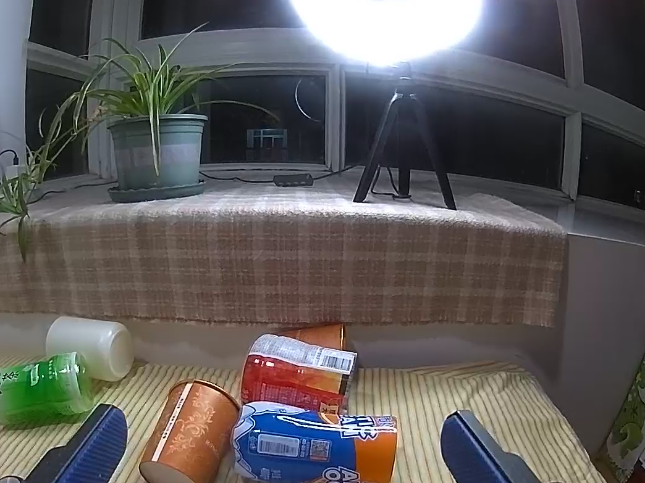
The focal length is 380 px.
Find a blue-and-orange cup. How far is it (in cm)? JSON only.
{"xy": [314, 446], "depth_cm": 26.2}
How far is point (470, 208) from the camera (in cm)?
44.3
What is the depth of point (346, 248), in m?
0.405
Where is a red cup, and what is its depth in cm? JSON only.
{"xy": [299, 372], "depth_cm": 32.6}
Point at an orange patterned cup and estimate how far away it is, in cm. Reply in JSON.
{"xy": [188, 437], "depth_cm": 26.8}
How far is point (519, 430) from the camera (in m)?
0.319
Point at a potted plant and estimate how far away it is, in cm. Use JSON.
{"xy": [157, 152], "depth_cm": 40.9}
